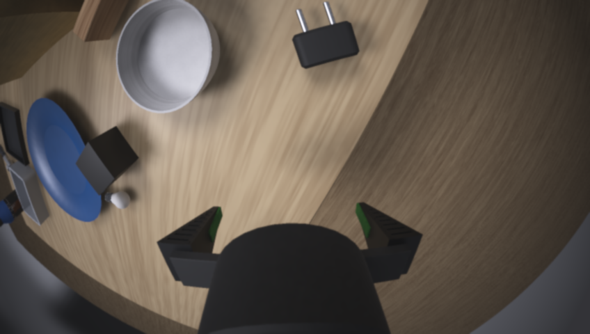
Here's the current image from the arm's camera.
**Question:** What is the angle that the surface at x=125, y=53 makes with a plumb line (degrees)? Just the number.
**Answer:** 7

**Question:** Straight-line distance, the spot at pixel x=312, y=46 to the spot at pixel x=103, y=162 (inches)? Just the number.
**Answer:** 8

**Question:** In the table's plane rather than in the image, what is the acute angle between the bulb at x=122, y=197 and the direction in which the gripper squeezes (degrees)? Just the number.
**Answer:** 5

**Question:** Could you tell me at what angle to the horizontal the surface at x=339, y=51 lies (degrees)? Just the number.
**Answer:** 0

